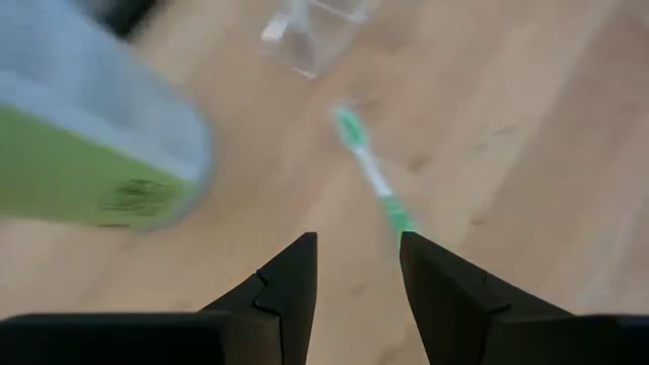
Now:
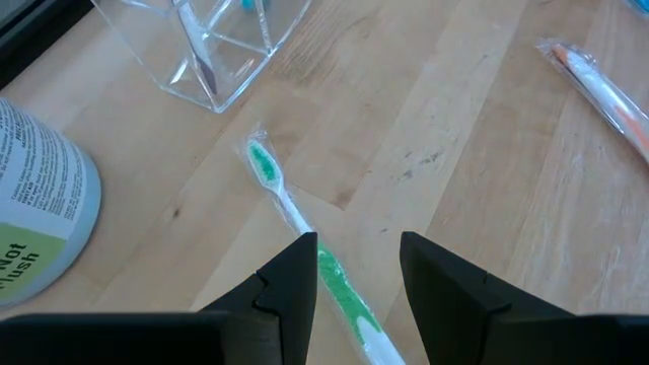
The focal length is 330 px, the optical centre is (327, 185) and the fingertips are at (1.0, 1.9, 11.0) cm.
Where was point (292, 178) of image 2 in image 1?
[374, 142]
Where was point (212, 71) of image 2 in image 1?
[307, 38]
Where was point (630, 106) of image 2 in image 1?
out of view
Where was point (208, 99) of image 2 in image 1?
[302, 65]
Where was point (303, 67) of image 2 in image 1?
[390, 35]
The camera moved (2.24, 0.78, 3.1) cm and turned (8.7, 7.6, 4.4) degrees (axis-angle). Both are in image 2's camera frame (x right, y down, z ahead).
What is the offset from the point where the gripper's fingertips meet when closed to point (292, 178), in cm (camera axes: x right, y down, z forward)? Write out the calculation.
In image 1: (374, 142)
Lens distortion: small
Corrected for the turn = (374, 142) rotated by (-8.7, -7.6, -4.4) degrees = (328, 191)
Shift in x = 328 - 292 = 36 px
Pixels from centre = 328 - 327 = 1 px
Depth = (focal length * move right - pixels from centre * move ahead) / shift = (330 * 2.24 - 1 * 3.1) / 36 = (739.2 - 3.1) / 36 = 736.1 / 36 = 20.4 cm
Right of the camera = (x - centre x) * depth / focal length = (292 - 327) * 20.4 / 330 = -2.2 cm
Down from the camera = (y - centre y) * depth / focal length = (178 - 185) * 20.4 / 330 = -0.4 cm
Offset = (right, down, depth) - fingertips = (-2.2, -0.4, 20.4) - (1.0, 1.9, 11.0) = (-3.2, -2.3, 9.4) cm
Between the fingers? no
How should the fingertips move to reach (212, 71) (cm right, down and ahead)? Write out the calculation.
In image 1: (307, 38)
Lens distortion: small
Corrected for the turn = (307, 38) rotated by (-8.7, -7.6, -4.4) degrees = (256, 96)
Shift in x = 256 - 212 = 44 px
Pixels from centre = 256 - 327 = -71 px
Depth = (focal length * move right - pixels from centre * move ahead) / shift = (330 * 2.24 - (-71) * 3.1) / 44 = (739.2 - (-220.1)) / 44 = 959.3 / 44 = 21.8 cm
Right of the camera = (x - centre x) * depth / focal length = (212 - 327) * 21.8 / 330 = -7.6 cm
Down from the camera = (y - centre y) * depth / focal length = (71 - 185) * 21.8 / 330 = -7.5 cm
Offset = (right, down, depth) - fingertips = (-7.6, -7.5, 21.8) - (1.0, 1.9, 11.0) = (-8.6, -9.4, 10.8) cm
Between the fingers? no
